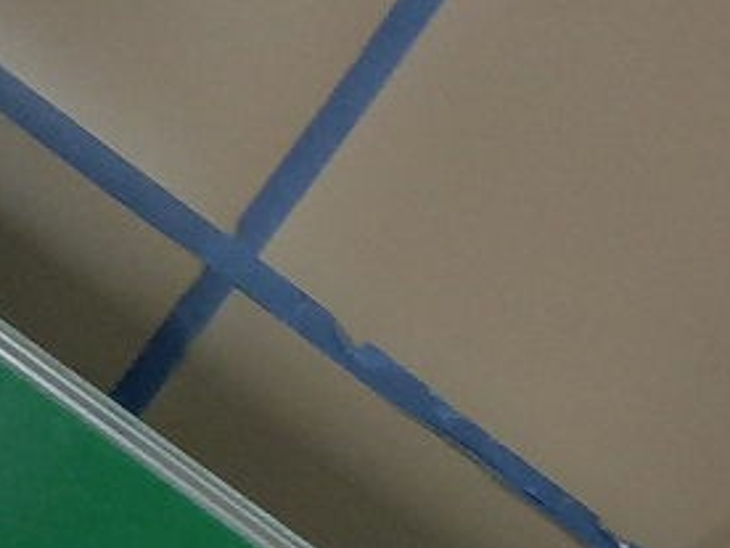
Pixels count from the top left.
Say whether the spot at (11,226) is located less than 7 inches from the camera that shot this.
No
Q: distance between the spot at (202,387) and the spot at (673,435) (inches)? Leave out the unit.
5.0
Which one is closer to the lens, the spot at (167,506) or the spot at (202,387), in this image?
spot at (167,506)
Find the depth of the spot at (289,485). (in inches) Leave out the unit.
13.0
